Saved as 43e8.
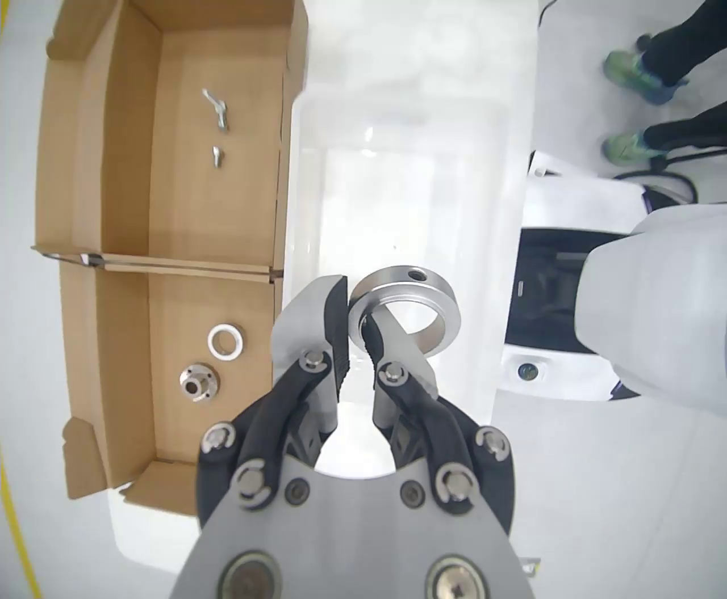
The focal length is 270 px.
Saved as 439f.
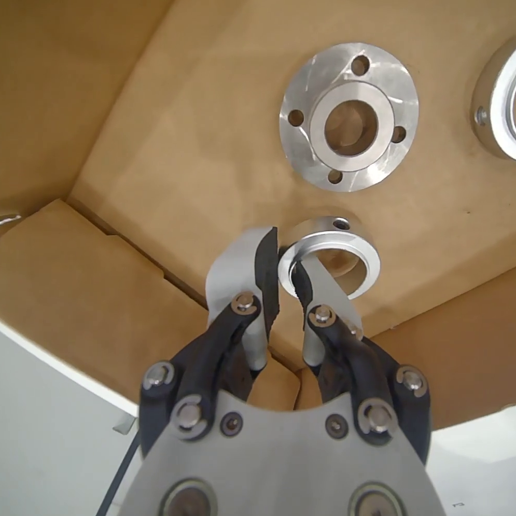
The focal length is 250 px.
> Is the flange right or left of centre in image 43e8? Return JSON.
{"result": "left"}
